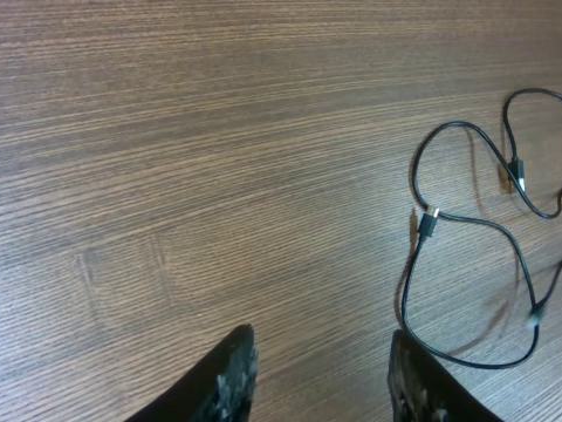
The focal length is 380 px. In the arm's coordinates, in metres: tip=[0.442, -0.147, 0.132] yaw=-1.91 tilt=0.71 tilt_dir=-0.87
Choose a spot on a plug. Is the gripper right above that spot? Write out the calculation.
Plug: pixel (515, 164)
Where the gripper would land: (228, 298)
Error right in the image ≈ 0.244 m
Error up in the image ≈ 0.111 m
Image right, in the arm's axes = (cos(yaw), sin(yaw)) = (cos(-1.91), sin(-1.91)) = (-0.333, -0.943)
Image up, in the arm's axes = (-sin(yaw), cos(yaw)) = (0.943, -0.333)
Move = error right × image right + error up × image up = 0.244 × (-0.333, -0.943) + 0.111 × (0.943, -0.333) = (0.023, -0.267) m
New position = tip + move = (0.442, -0.147) + (0.023, -0.267) = (0.465, -0.414) m
Distance to move = √(0.023² + (-0.267)²) = 0.268 m
Lined up (within 0.02 m)? 0.268 ≥ 0.02, so no
